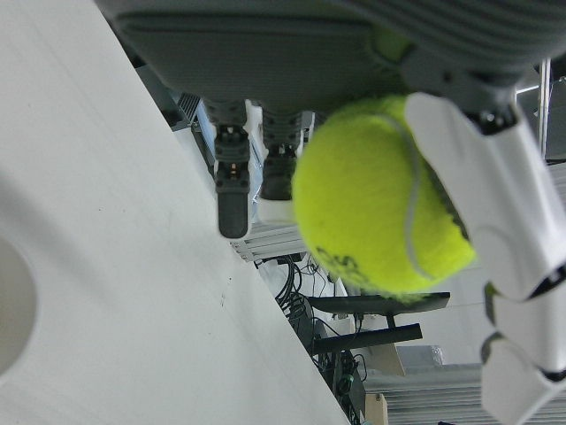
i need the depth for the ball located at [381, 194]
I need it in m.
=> 0.099 meters.
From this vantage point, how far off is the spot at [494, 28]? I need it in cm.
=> 6.1 centimeters.
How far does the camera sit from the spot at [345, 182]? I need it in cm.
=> 10.1 centimeters.
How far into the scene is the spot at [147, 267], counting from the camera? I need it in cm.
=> 48.5 centimeters.
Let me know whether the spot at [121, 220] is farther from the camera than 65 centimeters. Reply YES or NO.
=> NO.
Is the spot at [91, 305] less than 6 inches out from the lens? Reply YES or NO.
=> NO.
